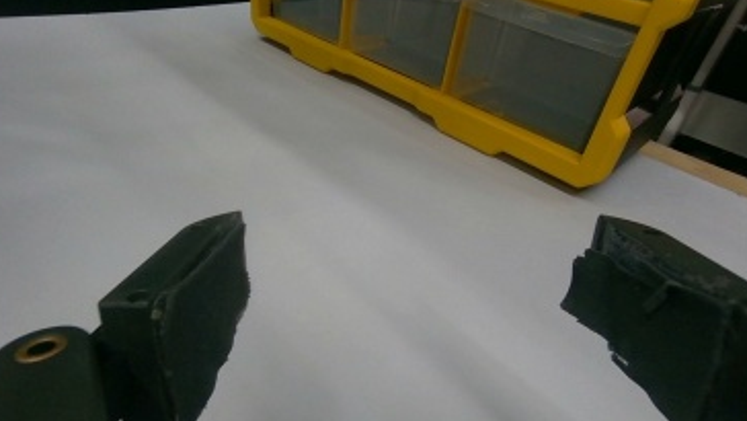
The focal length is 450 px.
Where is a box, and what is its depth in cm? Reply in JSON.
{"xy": [542, 54], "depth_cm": 29.0}
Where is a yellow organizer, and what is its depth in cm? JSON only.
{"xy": [512, 50], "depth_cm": 30.5}
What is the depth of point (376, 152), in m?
0.32
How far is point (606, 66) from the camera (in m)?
0.27
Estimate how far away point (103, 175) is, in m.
0.26
